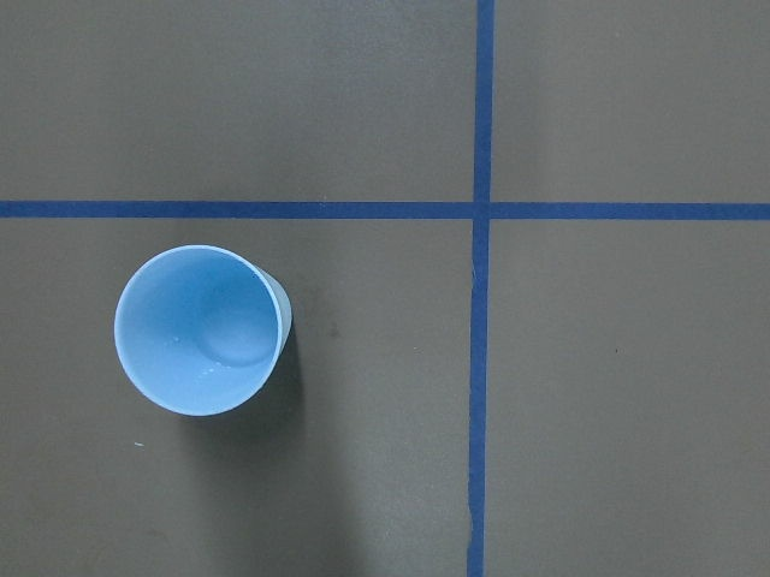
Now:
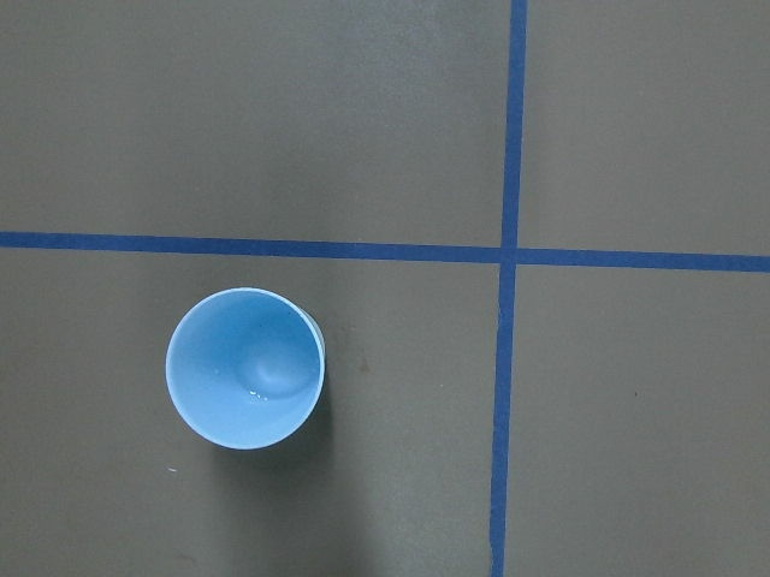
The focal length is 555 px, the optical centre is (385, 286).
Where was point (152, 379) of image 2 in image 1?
[113, 350]
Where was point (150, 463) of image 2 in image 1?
[116, 437]
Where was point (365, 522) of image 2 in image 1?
[340, 490]
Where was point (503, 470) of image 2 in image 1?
[481, 433]
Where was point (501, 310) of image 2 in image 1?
[475, 268]
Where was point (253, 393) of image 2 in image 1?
[215, 362]
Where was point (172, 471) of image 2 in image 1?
[139, 445]
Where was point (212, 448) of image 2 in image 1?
[178, 420]
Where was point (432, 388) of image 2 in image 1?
[405, 351]
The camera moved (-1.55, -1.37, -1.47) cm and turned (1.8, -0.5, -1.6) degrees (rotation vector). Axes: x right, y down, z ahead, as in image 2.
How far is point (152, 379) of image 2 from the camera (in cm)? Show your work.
Match in image 1: (113, 350)
Lens distortion: small
Without the rotation = (113, 350) rotated by (-1.8, 0.5, 1.6) degrees = (116, 360)
Parallax in x = 116 - 152 = -36 px
Pixels from centre = 116 - 385 = -269 px
Depth = (focal length * move right - pixels from centre * move ahead) / parallax = (555 * (-1.55) - (-269) * (-1.47)) / (-36) = (-860.25 - 395.43) / (-36) = -1255.68 / (-36) = 34.9 cm
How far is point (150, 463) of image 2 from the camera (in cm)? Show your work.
Match in image 1: (116, 437)
Lens distortion: small
Without the rotation = (116, 437) rotated by (-1.8, 0.5, 1.6) degrees = (115, 448)
Parallax in x = 115 - 150 = -35 px
Pixels from centre = 115 - 385 = -270 px
Depth = (focal length * move right - pixels from centre * move ahead) / parallax = (555 * (-1.55) - (-270) * (-1.47)) / (-35) = (-860.25 - 396.9) / (-35) = -1257.15 / (-35) = 35.9 cm
